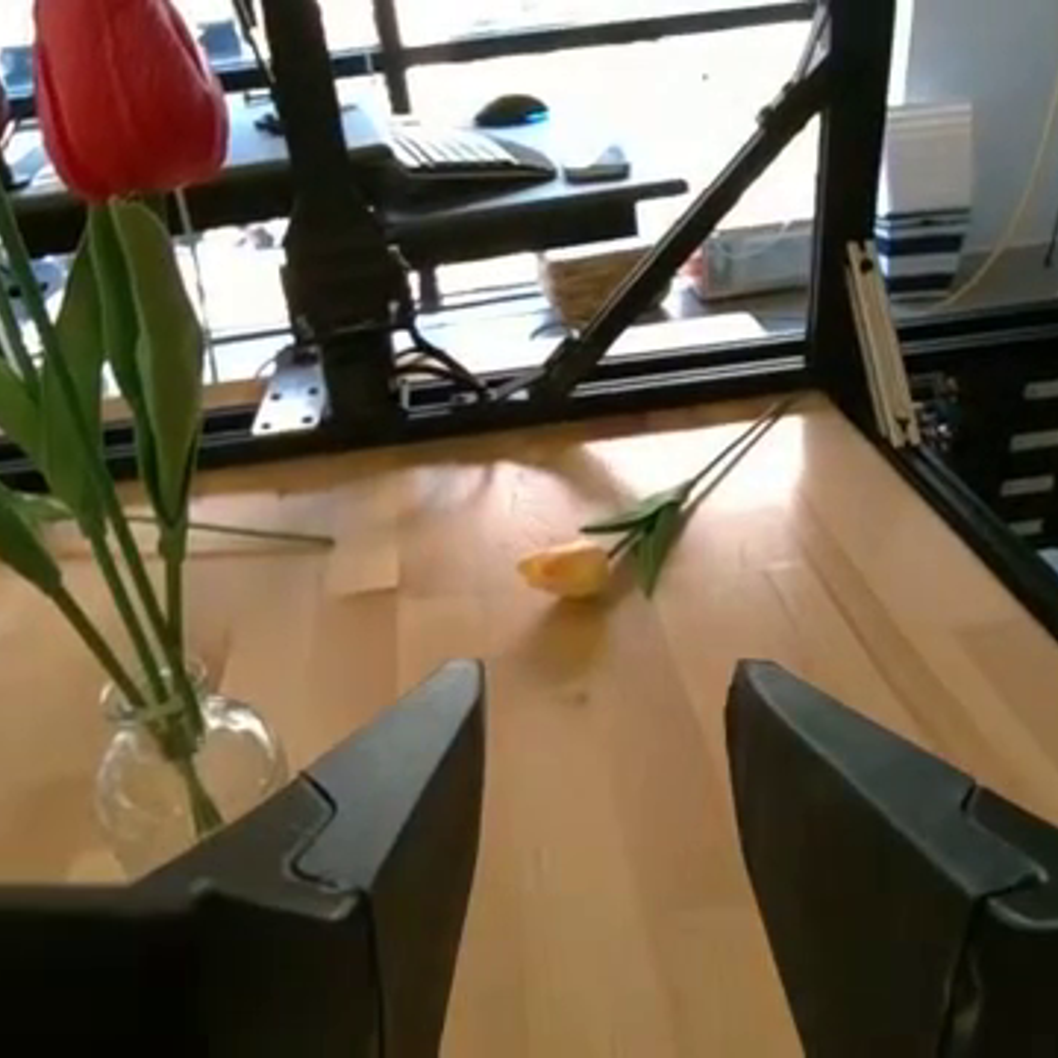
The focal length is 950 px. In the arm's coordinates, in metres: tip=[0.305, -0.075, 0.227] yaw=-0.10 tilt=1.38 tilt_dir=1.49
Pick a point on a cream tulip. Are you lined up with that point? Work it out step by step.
Cream tulip: pixel (574, 568)
Spot straight below the gripper: below the picture
Error right in the picture: about -0.001 m
Error up in the picture: about 0.365 m
Picture right, in the arm's axes = (cos(yaw), sin(yaw)) = (cos(-0.10), sin(-0.10)) = (0.995, -0.100)
Picture up, in the arm's axes = (-sin(yaw), cos(yaw)) = (0.100, 0.995)
Move = error right * picture right + error up * picture up = -0.001 * (0.995, -0.100) + 0.365 * (0.100, 0.995) = (0.036, 0.363) m
Goal = tip + move = (0.305, -0.075) + (0.036, 0.363) = (0.341, 0.288) m
Length of the move = sqrt(0.036^2 + 0.363^2) = 0.365 m
Lined up (within 0.02 m)? 0.365 >= 0.02, so no
